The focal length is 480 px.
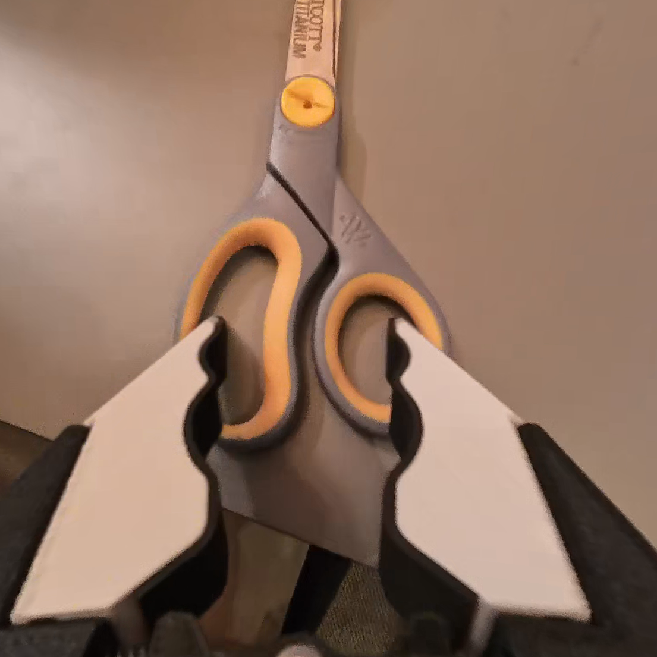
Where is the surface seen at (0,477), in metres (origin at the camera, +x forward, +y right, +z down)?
(0.198, -0.142, 0.065)

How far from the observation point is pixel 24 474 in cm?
7.8

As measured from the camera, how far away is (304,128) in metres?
0.157

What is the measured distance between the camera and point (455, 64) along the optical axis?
0.582 ft

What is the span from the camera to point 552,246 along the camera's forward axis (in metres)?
0.166

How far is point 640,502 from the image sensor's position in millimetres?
150

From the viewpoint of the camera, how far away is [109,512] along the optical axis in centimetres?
7.2

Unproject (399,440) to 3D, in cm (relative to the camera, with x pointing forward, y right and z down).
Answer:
(10.9, 1.6, 2.7)

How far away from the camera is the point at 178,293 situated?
15.6cm

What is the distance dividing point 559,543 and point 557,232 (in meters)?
0.124

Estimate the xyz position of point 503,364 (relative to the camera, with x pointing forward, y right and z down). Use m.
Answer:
(0.157, 0.057, 0.013)

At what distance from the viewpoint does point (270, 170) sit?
6.14 inches

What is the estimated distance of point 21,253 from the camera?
0.513ft
